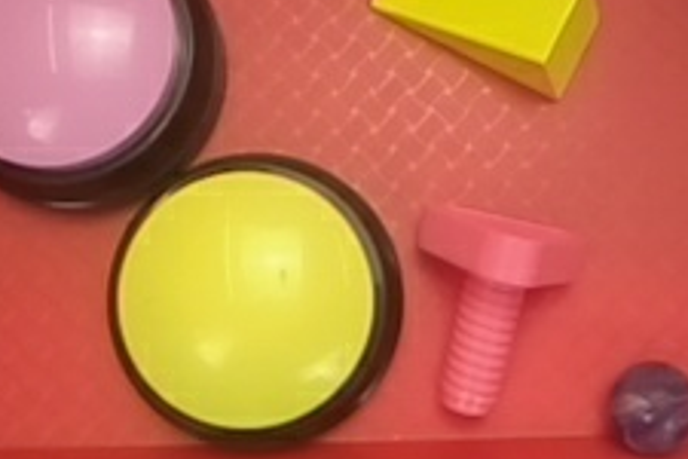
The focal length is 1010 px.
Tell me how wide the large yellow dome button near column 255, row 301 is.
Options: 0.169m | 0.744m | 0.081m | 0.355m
0.081m
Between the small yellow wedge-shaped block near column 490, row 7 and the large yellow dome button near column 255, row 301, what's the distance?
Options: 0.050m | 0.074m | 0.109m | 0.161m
0.109m
